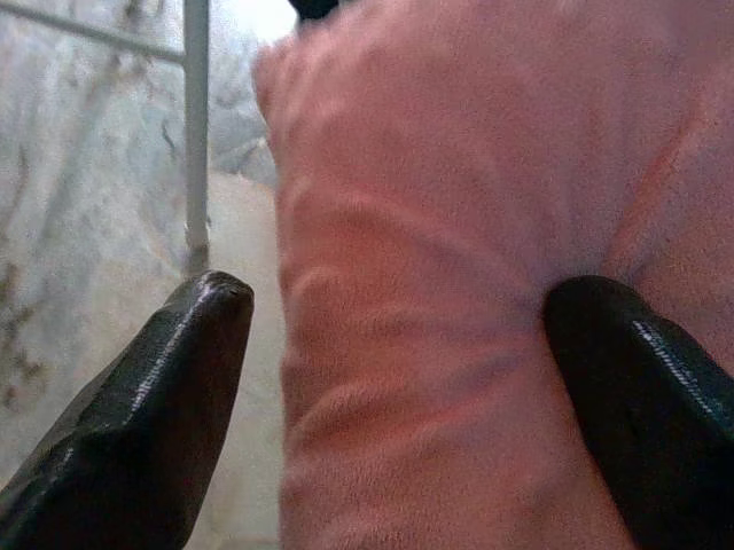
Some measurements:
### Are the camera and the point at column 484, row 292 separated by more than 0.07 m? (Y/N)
Y

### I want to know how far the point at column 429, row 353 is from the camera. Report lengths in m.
Somewhere near 0.084 m.

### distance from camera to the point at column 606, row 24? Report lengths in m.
Close to 0.099 m.

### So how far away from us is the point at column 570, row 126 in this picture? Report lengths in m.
Looks like 0.097 m.

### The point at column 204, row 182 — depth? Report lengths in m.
0.470 m.

